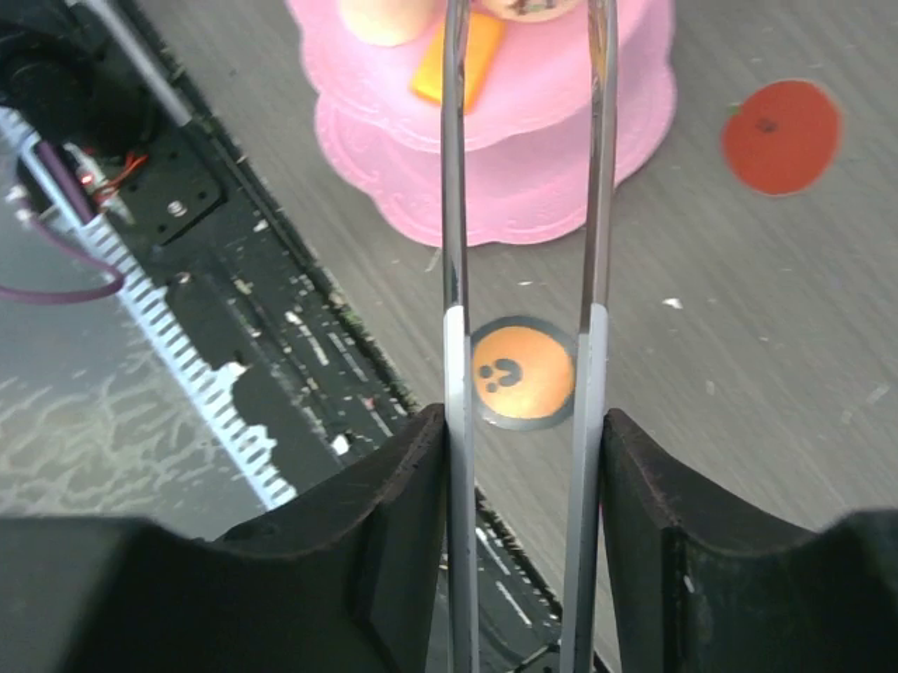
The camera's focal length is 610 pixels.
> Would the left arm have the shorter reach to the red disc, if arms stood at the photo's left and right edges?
no
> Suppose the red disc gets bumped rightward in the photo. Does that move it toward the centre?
no
